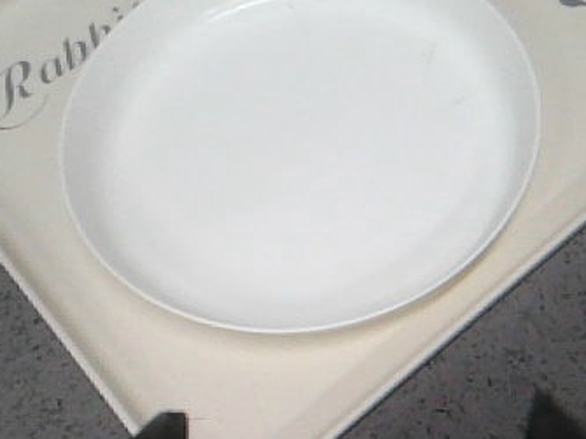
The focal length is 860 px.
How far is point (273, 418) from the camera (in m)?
0.293
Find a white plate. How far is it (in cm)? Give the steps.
Location: (301, 133)
Edge pixels: (62, 138), (537, 138)
Size in the image = 537 - 62 = 475 px
Actual size ~ 18.3 cm
Distance = focal length * actual size / size in the image = 860 * 18.3 / 475 = 33.1 cm
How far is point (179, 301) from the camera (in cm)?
31.0
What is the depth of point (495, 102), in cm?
33.9
